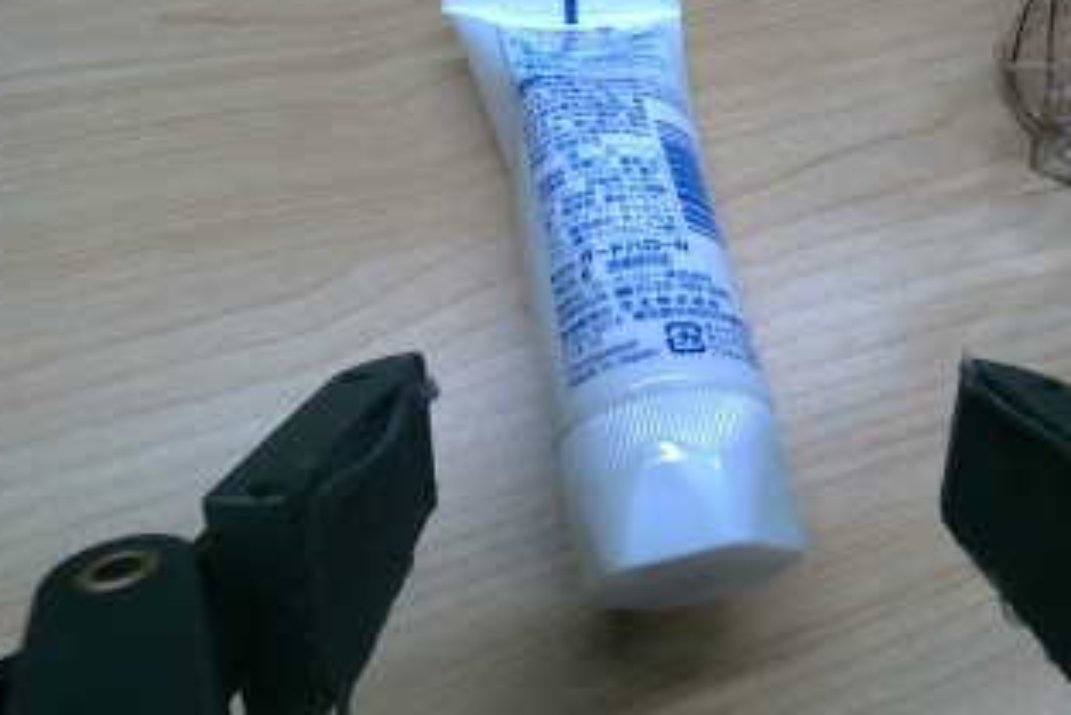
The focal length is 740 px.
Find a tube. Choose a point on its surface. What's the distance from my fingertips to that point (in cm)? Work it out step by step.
Where the fingertips would meet: pixel (687, 402), depth ≈ 11.2 cm
Tube: pixel (631, 292), depth ≈ 12.4 cm
Forward = object depth − fingertip depth = 12.4 − 11.2 = 1.2 cm
Right of the fingertips ≈ -0.8 cm
Down from the fingertips ≈ -1.8 cm
Distance = √(forward² + right² + down²) = √(1.2² + (-0.8)² + (-1.8)²) = 2.3 cm
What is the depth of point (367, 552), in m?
0.077
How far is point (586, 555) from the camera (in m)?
0.113
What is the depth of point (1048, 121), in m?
0.182
